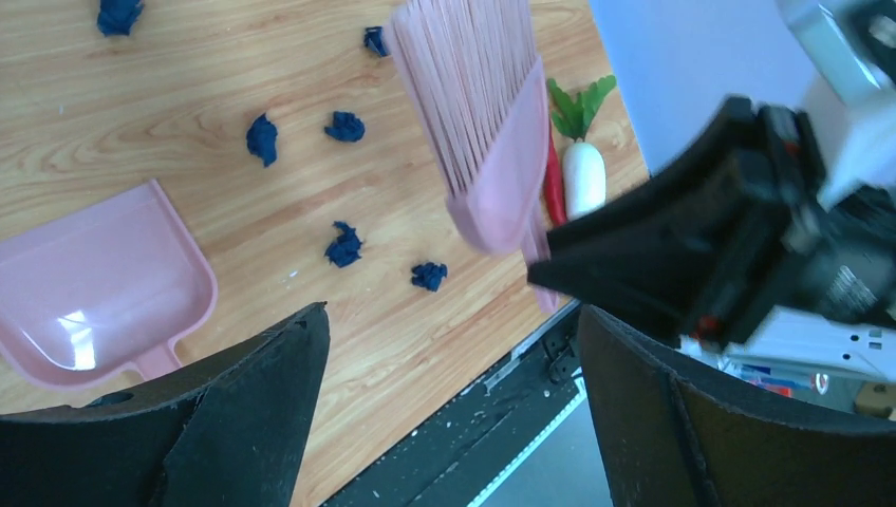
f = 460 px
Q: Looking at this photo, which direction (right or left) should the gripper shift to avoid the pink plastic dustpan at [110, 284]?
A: right
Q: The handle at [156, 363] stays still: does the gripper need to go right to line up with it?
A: No.
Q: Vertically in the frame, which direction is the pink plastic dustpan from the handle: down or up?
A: up
